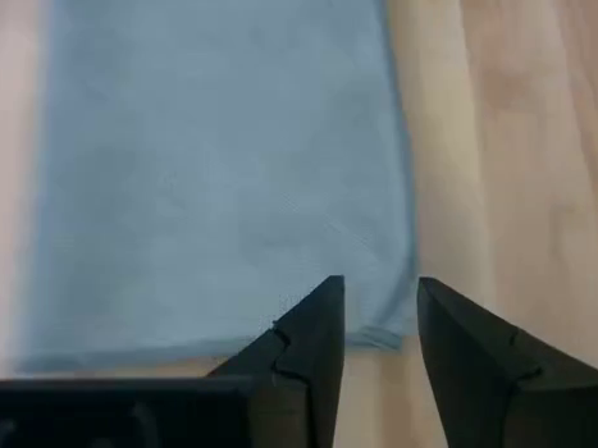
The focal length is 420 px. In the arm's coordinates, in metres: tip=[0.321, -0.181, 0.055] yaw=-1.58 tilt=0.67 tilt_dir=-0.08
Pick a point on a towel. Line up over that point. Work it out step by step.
Towel: at (226, 177)
Spot straight below the gripper: (365, 311)
Gap right in the picture ~ -0.055 m
Gap up in the picture ~ 0.053 m
Picture right, in the arm's axes = (cos(yaw), sin(yaw)) = (cos(-1.58), sin(-1.58)) = (-0.009, -1.000)
Picture up, in the arm's axes = (-sin(yaw), cos(yaw)) = (1.000, -0.009)
Move = gap right * picture right + gap up * picture up = -0.055 * (-0.009, -1.000) + 0.053 * (1.000, -0.009) = (0.053, 0.055) m
Target = tip + move = (0.321, -0.181) + (0.053, 0.055) = (0.374, -0.126) m
Length of the move = sqrt(0.053**2 + 0.055**2) = 0.076 m
Lined up before the move (within 0.02 m)? 0.076 >= 0.02, so no
